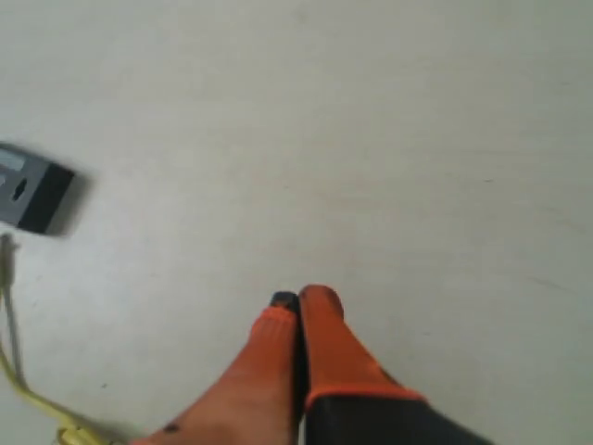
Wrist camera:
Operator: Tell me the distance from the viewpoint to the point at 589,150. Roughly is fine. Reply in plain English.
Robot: Roughly 259 millimetres from the viewpoint.
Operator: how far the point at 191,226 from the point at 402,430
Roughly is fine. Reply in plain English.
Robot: It comes to 258 millimetres.
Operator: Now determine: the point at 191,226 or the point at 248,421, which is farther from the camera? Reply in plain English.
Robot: The point at 191,226.
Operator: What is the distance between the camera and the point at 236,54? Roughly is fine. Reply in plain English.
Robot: Close to 335 millimetres.
